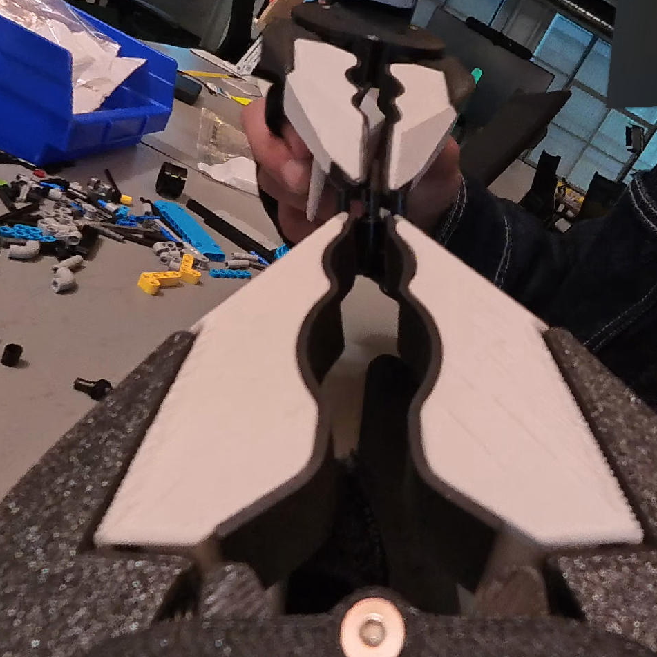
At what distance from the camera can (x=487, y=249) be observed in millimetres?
352

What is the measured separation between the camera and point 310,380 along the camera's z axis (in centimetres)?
8.7

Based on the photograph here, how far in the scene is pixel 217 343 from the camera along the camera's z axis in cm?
9.4

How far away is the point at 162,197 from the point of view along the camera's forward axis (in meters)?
0.53

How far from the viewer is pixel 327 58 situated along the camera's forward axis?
208 millimetres

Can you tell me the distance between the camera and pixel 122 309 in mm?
358

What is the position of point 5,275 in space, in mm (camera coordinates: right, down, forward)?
(-182, -34, 335)

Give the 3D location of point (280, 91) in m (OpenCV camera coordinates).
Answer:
(-0.018, -0.097, 0.218)

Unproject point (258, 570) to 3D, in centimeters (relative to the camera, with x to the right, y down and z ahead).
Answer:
(-0.8, 2.9, 7.4)

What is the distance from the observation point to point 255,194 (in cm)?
66.8

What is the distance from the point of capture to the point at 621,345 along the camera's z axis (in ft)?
1.00

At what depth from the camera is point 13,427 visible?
253mm
